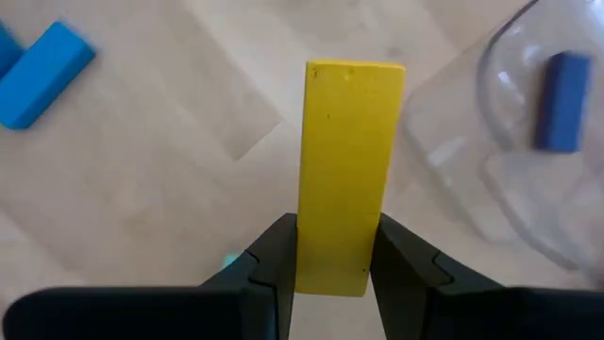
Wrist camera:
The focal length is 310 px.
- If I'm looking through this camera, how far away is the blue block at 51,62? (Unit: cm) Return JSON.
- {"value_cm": 20.1}
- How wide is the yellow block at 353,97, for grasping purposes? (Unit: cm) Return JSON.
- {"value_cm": 2.4}
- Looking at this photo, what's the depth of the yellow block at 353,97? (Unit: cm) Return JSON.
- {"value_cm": 7.8}
